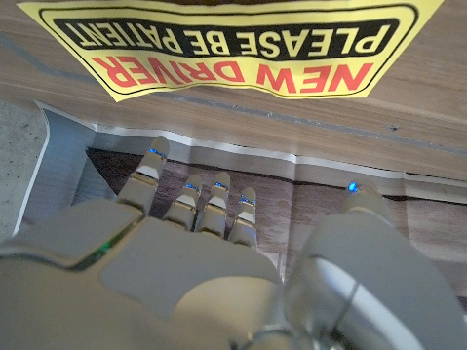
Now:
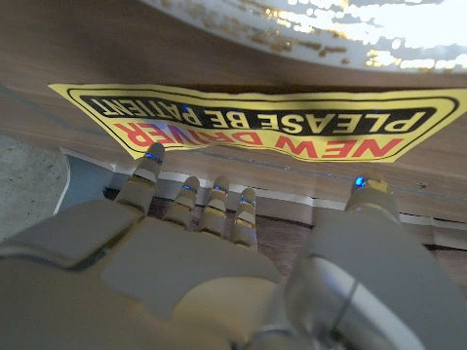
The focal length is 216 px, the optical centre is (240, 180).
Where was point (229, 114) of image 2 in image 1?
[209, 35]
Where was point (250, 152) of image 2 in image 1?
[232, 93]
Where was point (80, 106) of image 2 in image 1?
[55, 35]
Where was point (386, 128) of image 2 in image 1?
[356, 48]
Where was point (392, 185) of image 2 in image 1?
[367, 130]
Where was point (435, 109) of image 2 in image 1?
[398, 21]
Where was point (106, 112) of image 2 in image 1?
[83, 42]
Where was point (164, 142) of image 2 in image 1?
[146, 82]
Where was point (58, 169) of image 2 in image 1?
[34, 129]
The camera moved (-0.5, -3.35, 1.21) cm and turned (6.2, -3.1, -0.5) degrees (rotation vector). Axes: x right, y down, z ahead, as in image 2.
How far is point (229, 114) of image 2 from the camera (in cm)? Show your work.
Match in image 1: (209, 35)
Lens distortion: small, but non-square pixels can throw off triangulation
Depth ≈ 14.4 cm
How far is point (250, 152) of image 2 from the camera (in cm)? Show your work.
Match in image 1: (232, 93)
Lens distortion: small, but non-square pixels can throw off triangulation
Depth ≈ 23.6 cm
